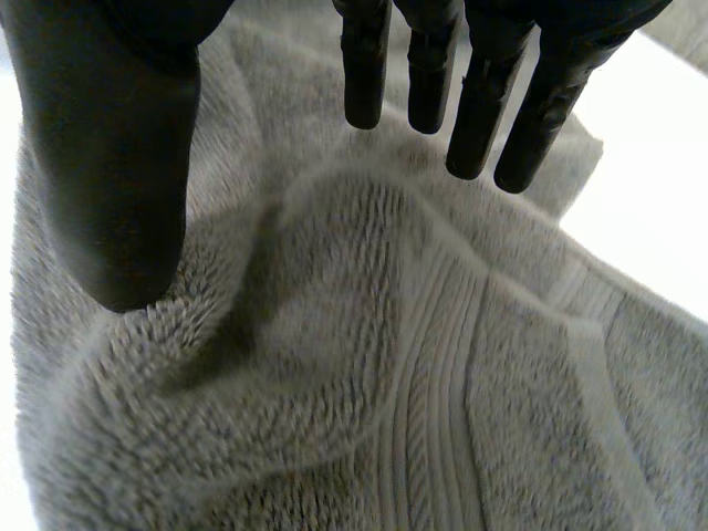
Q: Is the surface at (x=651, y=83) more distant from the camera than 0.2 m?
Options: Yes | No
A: Yes
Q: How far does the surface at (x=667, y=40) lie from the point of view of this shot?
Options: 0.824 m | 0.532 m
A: 0.532 m
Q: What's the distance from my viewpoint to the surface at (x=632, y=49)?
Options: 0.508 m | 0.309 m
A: 0.508 m
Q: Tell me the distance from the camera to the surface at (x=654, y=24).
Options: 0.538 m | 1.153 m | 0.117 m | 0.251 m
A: 0.538 m
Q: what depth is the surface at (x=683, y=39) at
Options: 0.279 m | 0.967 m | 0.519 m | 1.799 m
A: 0.519 m
